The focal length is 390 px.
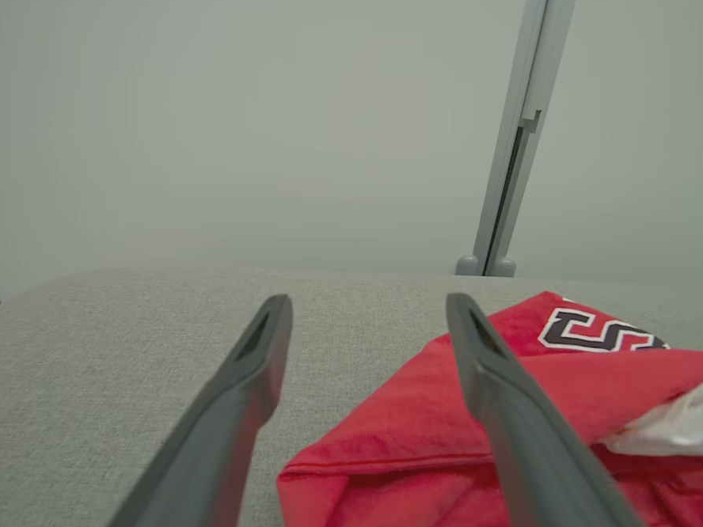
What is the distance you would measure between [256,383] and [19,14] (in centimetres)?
79.4

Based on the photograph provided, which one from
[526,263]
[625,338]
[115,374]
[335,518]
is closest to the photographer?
[335,518]

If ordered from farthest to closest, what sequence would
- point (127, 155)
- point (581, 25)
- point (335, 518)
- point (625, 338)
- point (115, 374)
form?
point (127, 155) > point (581, 25) > point (115, 374) > point (625, 338) > point (335, 518)

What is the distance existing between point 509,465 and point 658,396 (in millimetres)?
135

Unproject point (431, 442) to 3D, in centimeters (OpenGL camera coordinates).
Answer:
(3.3, -7.4, -15.5)

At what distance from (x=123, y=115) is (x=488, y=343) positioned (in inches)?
28.93

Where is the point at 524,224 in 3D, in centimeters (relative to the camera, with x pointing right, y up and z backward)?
(32.1, 7.3, -70.3)

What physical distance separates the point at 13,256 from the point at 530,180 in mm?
988

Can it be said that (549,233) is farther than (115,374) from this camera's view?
Yes

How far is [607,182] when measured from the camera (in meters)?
0.654

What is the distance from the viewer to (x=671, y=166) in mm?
633

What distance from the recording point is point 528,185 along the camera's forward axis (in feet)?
2.191

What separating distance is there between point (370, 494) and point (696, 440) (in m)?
0.127

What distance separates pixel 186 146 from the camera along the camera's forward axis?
0.669 meters

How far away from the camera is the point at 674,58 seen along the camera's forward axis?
55.7cm

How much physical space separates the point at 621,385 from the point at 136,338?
0.314 meters

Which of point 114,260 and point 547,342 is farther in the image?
point 114,260

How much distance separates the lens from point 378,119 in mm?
634

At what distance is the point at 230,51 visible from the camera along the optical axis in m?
0.600

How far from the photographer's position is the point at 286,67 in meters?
0.606

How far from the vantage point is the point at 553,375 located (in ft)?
0.533

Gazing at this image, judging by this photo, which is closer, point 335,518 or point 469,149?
point 335,518

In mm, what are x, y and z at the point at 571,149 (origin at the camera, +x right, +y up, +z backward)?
(372, 194, -633)
